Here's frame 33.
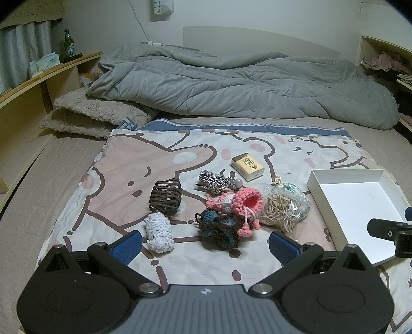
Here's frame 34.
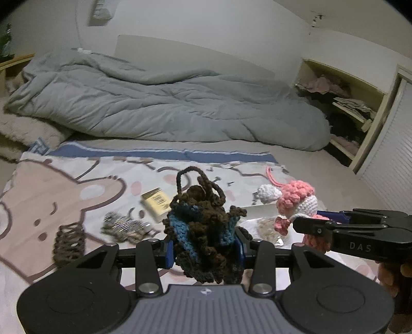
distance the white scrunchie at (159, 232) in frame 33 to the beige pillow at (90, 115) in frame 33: 0.558 m
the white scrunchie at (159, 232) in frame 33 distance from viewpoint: 0.321 m
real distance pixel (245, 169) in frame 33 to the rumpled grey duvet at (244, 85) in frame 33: 0.536 m
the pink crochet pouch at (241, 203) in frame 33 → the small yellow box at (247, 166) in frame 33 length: 0.180 m
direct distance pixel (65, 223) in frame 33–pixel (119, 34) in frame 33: 1.219 m
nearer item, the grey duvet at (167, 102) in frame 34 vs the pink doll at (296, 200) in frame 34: The pink doll
